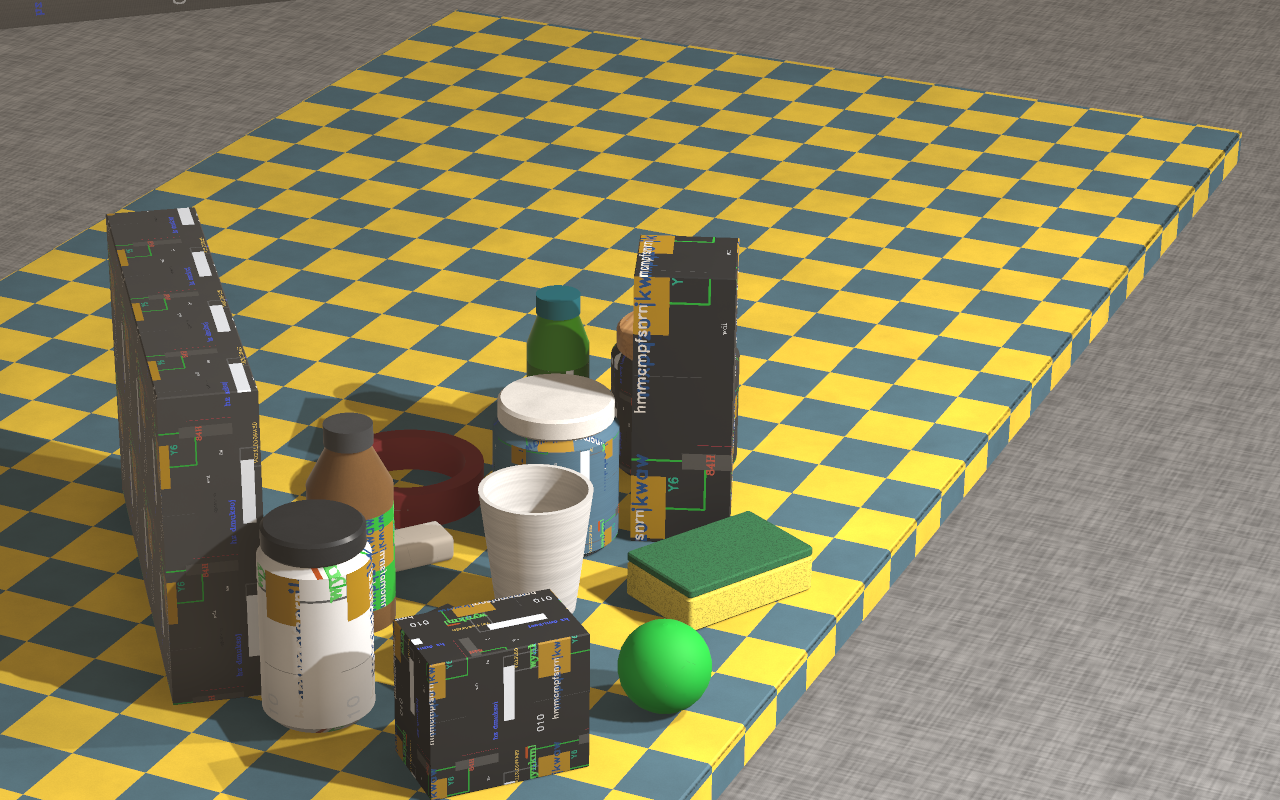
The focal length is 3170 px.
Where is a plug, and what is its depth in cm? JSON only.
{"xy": [422, 545], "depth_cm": 199.9}
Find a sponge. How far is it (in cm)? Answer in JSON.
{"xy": [719, 570], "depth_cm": 194.3}
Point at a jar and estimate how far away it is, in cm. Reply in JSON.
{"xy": [315, 615], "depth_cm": 178.1}
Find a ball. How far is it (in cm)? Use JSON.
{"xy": [664, 666], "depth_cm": 181.2}
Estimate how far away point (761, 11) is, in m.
5.30
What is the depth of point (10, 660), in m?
1.89
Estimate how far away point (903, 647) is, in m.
3.32
